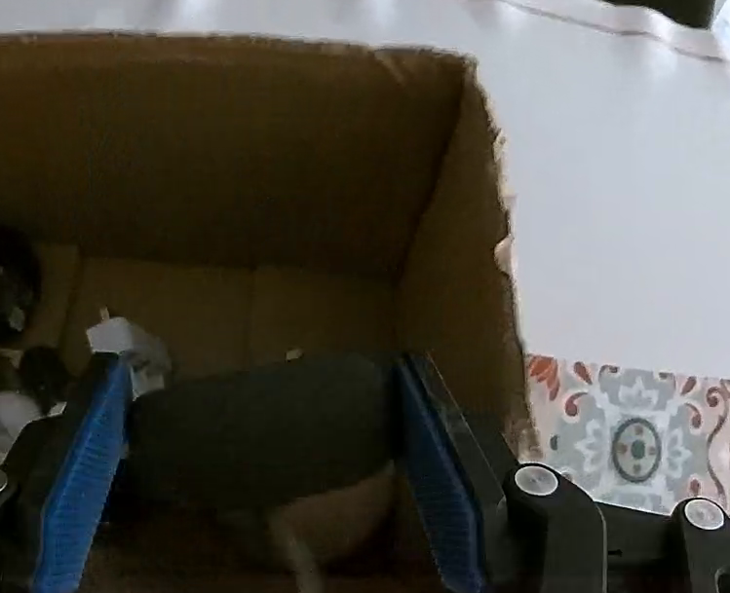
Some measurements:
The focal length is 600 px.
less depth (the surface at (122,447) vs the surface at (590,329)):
surface at (122,447)
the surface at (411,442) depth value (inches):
4.2
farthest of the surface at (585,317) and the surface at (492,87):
surface at (492,87)
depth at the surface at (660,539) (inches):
3.0
